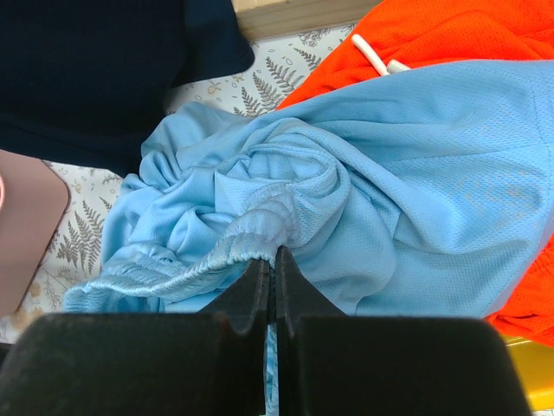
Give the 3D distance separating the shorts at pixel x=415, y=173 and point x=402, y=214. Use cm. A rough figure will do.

2

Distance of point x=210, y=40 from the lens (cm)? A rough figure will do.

31

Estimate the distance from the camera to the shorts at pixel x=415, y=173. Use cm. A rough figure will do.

19

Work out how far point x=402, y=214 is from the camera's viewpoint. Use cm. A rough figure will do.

19

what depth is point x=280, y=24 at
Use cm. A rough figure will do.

30

